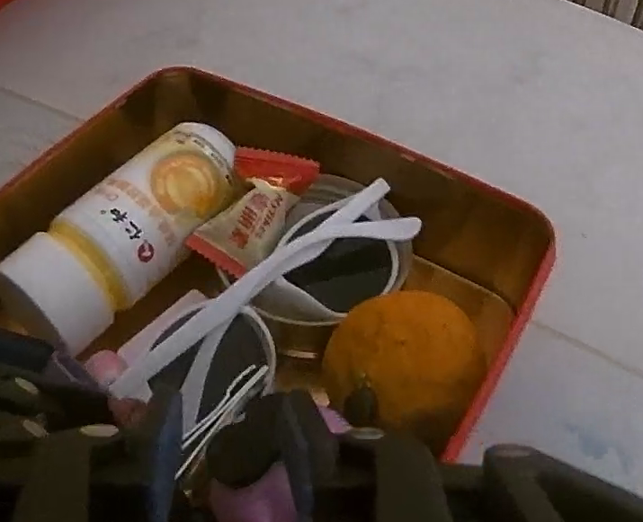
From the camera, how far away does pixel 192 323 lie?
207 millimetres

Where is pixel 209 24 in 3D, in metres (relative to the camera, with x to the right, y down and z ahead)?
(-0.072, -0.157, 0.421)

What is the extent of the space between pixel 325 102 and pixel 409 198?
12.8 cm

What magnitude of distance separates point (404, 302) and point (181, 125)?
0.413 ft

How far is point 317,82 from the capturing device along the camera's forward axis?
14.98 inches

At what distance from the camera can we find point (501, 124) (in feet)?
1.19

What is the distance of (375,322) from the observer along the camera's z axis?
0.671 feet

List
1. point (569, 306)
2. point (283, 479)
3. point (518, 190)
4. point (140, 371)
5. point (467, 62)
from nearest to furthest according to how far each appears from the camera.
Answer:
point (283, 479)
point (140, 371)
point (569, 306)
point (518, 190)
point (467, 62)

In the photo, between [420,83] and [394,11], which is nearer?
[420,83]

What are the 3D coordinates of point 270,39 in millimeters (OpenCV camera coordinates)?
(-31, -141, 410)

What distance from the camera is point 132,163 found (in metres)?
0.25

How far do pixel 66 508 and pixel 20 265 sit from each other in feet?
0.55

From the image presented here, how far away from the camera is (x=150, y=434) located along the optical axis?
0.331 ft

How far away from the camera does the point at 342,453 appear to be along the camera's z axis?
3.93 inches

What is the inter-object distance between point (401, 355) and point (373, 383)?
0.01m

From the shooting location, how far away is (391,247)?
0.25 meters

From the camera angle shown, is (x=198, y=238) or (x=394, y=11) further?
(x=394, y=11)

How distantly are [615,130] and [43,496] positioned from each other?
37.7 centimetres

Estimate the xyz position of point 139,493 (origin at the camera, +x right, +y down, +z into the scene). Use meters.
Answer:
(-0.025, 0.033, 0.087)

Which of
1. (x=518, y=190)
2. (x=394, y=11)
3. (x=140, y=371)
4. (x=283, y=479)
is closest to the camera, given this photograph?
(x=283, y=479)

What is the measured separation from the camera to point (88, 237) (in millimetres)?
227

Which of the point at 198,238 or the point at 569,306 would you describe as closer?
the point at 198,238

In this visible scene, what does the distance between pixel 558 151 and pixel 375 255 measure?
0.16m
